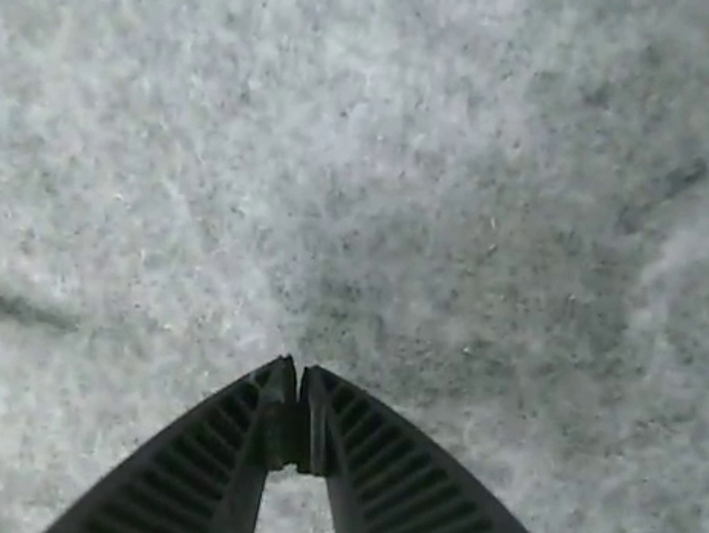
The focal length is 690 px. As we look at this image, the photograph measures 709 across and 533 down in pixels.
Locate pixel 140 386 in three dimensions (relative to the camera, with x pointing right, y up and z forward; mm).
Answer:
(-40, -22, 129)

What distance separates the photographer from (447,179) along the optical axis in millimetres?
124

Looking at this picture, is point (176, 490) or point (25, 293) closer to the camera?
point (176, 490)

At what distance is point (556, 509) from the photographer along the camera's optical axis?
13.1 centimetres

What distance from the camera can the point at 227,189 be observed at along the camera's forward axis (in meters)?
0.125

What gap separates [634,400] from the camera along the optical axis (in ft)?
0.421

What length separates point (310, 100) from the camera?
4.84 inches

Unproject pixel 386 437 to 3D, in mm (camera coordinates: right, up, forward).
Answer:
(5, -26, 105)

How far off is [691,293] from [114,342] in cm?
10.6

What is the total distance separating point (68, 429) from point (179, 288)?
3.4 centimetres

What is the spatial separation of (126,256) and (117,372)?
0.072 feet

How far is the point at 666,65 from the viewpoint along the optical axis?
12.1cm

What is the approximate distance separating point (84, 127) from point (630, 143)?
0.097m

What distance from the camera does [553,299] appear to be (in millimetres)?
126

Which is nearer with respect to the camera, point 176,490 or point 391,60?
point 176,490

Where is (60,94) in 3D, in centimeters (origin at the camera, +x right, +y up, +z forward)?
(-5.2, 3.1, 12.3)

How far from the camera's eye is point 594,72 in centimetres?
12.2

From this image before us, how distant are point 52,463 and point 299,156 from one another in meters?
0.074

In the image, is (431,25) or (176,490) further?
(431,25)

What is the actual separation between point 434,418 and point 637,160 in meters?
0.059

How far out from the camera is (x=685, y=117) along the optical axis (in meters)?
0.122
